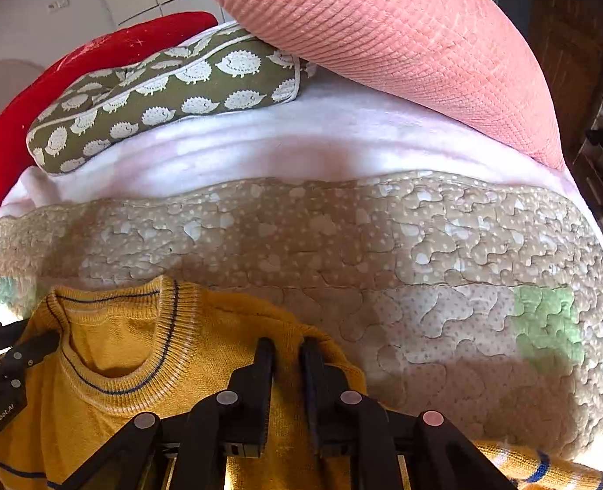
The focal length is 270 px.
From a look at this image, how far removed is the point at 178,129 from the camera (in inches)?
10.73

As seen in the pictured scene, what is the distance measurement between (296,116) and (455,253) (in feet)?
0.679

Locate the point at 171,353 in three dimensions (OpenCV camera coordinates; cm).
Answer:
(-6.7, 5.5, 12.0)

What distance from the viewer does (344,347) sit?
12.9 cm

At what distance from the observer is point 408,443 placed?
0.059 m

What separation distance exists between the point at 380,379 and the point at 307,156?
0.177 metres

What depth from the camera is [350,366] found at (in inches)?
4.62

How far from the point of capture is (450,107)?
199 mm

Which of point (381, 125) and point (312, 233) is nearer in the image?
point (312, 233)

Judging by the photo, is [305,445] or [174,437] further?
[305,445]

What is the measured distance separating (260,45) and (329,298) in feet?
0.844

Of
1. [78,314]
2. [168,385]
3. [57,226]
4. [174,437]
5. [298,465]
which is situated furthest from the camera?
[57,226]

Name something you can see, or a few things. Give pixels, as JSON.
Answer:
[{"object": "large pink pillow", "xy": [399, 52]}]

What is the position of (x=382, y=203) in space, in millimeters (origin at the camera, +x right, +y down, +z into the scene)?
(57, -30, 184)

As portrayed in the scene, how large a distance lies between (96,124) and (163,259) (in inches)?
9.16

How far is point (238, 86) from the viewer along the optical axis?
24.7 cm

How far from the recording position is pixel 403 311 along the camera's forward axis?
0.137 meters

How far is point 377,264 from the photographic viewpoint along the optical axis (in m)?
0.157
